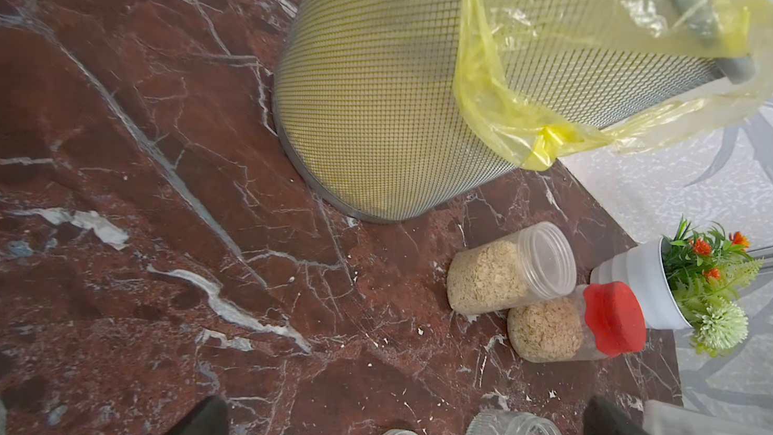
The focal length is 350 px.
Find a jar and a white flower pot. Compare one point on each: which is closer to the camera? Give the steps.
Jar: at (517, 270), depth ≈ 31.8 cm
White flower pot: at (636, 266), depth ≈ 52.6 cm
Compare the depths: 31.8 < 52.6
Answer: jar
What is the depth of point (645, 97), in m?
0.186
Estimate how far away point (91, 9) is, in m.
0.262
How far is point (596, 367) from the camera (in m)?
0.528
